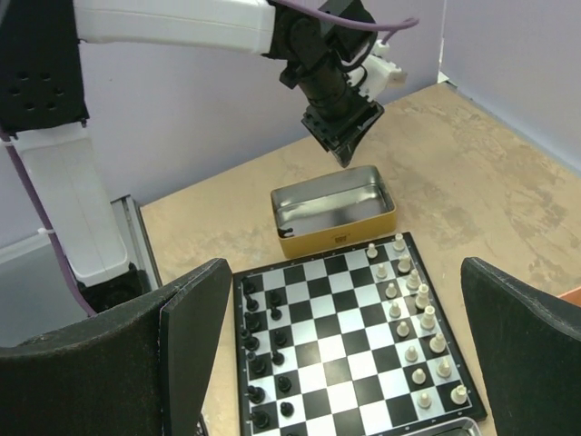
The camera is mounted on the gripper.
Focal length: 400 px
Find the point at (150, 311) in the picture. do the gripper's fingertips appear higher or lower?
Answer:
Higher.
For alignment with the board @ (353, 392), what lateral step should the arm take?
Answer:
0.3 inches right.
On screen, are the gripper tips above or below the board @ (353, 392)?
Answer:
Above.
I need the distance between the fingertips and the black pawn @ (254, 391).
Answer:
Roughly 15.0 inches.
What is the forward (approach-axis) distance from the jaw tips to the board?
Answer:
Roughly 2.2 inches.
